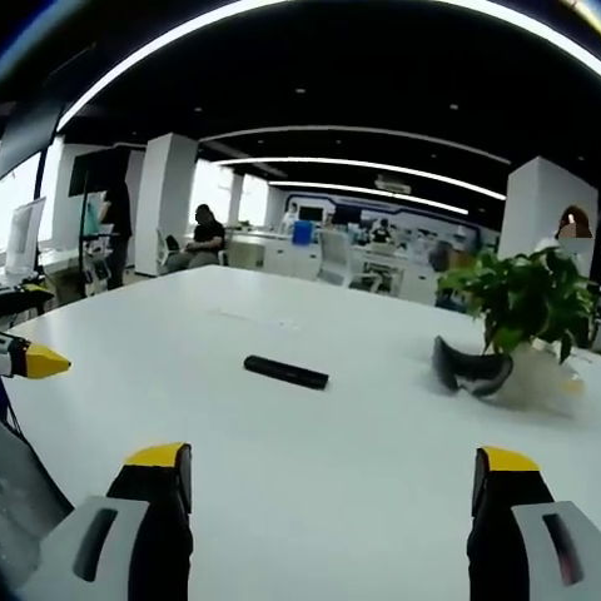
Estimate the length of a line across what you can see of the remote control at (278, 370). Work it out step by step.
True span ≈ 14.7 cm
Edge pixels: (244, 362), (327, 383)
Span in pixels = sqrt((327 - 244)^2 + (383 - 362)^2) = 86 px
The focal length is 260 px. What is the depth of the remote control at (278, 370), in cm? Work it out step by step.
Distance = focal length * true span / span in pixels = 260 * 14.7 / 86 = 44.4 cm
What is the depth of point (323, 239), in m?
2.273
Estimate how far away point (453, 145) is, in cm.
283.4
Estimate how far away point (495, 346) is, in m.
0.465
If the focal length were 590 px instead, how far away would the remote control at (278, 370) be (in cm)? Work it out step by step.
Distance = focal length * true span / span in pixels = 590 * 14.7 / 86 = 100.8 cm
